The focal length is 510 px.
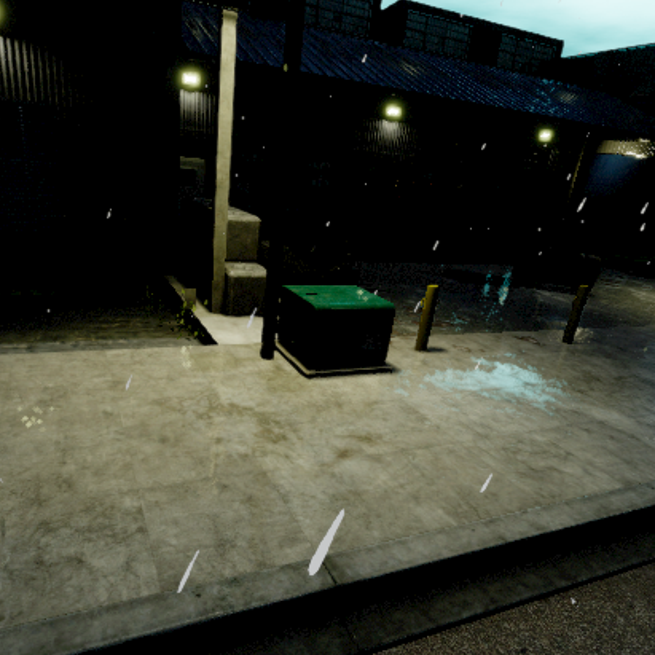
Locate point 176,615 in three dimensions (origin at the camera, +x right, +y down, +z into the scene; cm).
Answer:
(-103, 195, 319)

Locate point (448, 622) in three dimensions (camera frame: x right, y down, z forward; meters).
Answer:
(0.91, 2.26, 3.77)

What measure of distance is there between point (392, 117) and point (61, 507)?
2390 centimetres

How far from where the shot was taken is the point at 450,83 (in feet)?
67.9

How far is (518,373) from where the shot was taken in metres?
8.86

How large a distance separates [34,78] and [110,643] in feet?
47.6

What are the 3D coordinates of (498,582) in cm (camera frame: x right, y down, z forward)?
(143, 218, 425)

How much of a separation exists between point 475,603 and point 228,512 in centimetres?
217

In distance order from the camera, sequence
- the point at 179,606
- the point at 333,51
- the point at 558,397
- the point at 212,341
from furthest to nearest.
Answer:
the point at 333,51, the point at 212,341, the point at 558,397, the point at 179,606

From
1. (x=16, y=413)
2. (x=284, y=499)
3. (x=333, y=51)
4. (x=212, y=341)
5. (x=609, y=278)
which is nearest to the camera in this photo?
(x=284, y=499)

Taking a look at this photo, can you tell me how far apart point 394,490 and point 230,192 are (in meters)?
19.5

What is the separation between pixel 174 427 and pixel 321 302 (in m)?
2.93

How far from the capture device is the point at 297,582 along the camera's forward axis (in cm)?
364

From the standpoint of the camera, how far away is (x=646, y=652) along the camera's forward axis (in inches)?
152

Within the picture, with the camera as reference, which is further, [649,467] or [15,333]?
[15,333]

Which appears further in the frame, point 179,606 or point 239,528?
point 239,528

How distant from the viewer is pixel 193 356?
25.6 feet

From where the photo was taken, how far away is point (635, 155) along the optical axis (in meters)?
28.6

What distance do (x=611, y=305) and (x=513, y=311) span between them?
14.4 feet

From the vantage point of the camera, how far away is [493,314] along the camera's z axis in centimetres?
1343

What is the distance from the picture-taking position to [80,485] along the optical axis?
439 cm

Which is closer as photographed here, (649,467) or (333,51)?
(649,467)

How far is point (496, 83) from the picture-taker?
23.3m
